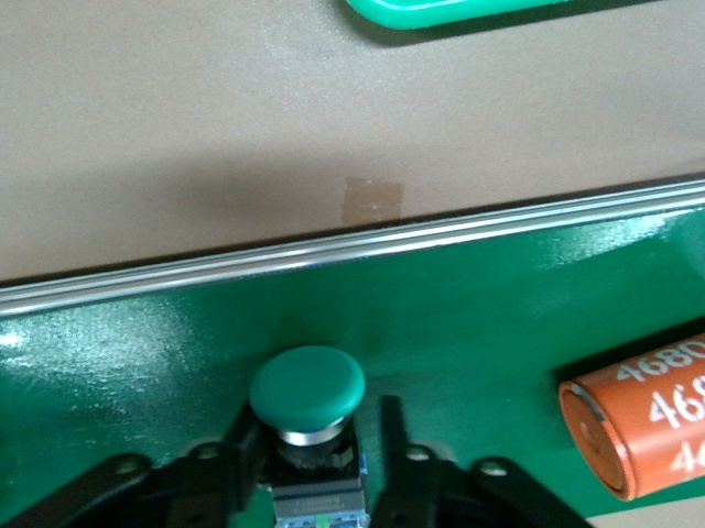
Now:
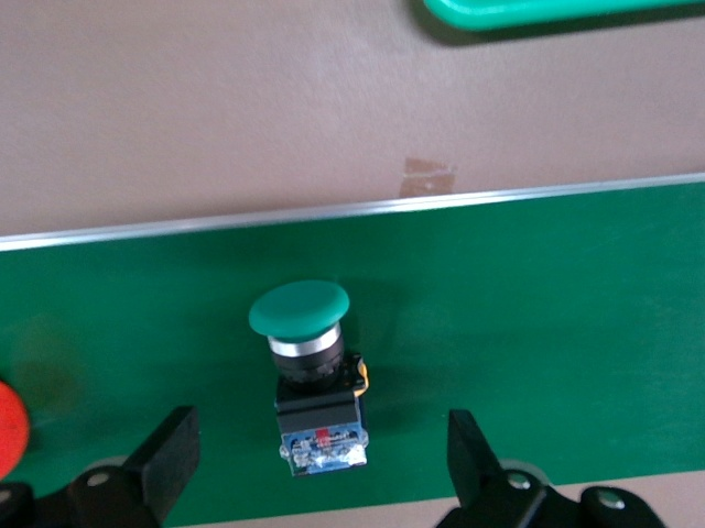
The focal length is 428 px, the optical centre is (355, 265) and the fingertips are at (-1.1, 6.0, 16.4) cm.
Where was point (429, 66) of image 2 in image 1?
[362, 70]
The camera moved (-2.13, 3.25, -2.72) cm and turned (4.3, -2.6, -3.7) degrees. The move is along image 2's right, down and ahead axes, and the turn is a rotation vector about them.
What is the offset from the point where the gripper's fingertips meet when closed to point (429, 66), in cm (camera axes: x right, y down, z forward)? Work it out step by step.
Match in image 1: (362, 70)
Lens distortion: small
With the camera's turn undone = (362, 70) rotated by (-4.3, 2.6, 3.7) degrees = (392, 109)
Shift in y = 109 - 66 = 43 px
Pixels from centre = 109 - 265 = -156 px
Depth = (focal length * move down - pixels from centre * move ahead) / shift = (428 * 3.25 - (-156) * (-2.72)) / 43 = (1391 - 424.32) / 43 = 966.68 / 43 = 22.5 cm
Right of the camera = (x - centre x) * depth / focal length = (429 - 355) * 22.5 / 428 = 3.9 cm
Down from the camera = (y - centre y) * depth / focal length = (66 - 265) * 22.5 / 428 = -10.5 cm
From the fingertips = (right, down, depth) - fingertips = (3.9, -10.5, 22.5) - (-1.1, 6.0, 16.4) = (5.0, -16.5, 6.1) cm
Between the fingers? no
